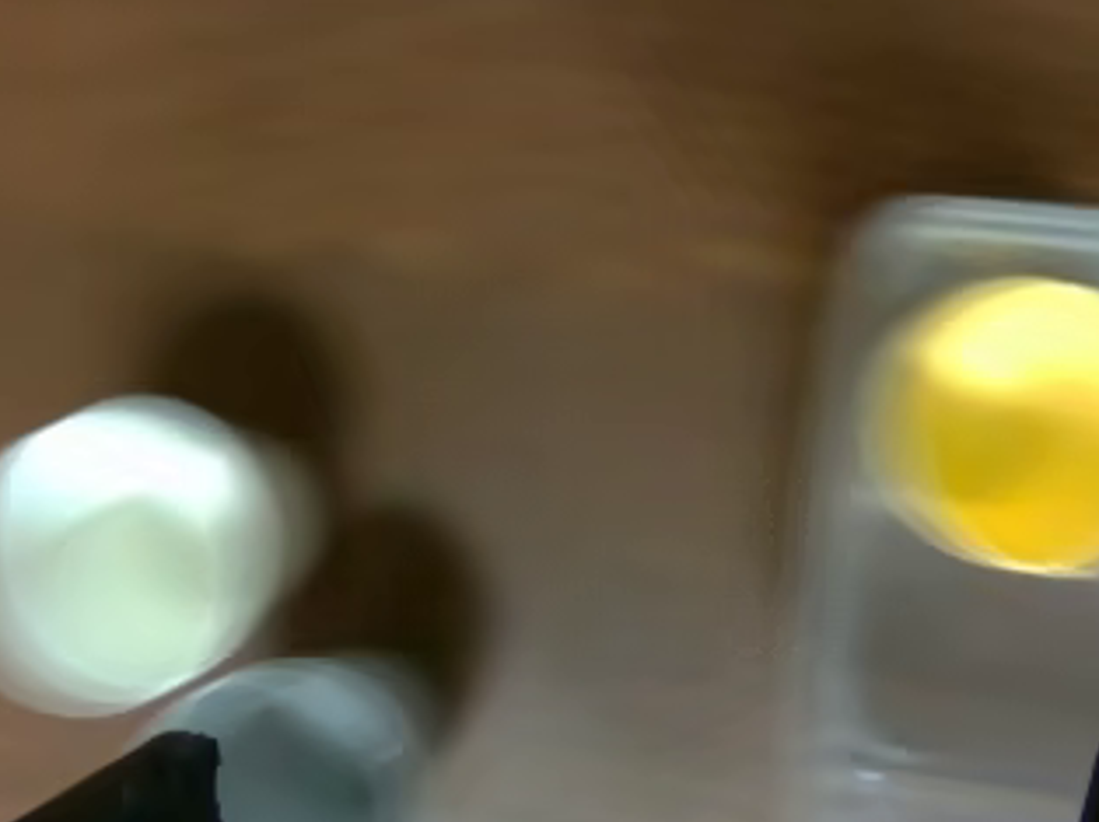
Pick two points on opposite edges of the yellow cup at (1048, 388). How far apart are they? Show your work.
Physical size: about 7.5 cm
Opposite edges: (1017, 572), (1066, 282)
Size in pixels = sqrt((1066 - 1017)^2 + (572 - 282)^2) = 294 px
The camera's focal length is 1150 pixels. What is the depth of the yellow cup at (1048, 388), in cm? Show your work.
Distance = focal length * physical size / size in pixels = 1150 * 7.5 / 294 = 29.3 cm
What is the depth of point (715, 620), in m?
0.380
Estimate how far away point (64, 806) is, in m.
0.078
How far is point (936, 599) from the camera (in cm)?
37.8
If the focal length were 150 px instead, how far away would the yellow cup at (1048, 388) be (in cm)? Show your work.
Distance = focal length * physical size / size in pixels = 150 * 7.5 / 294 = 3.8 cm
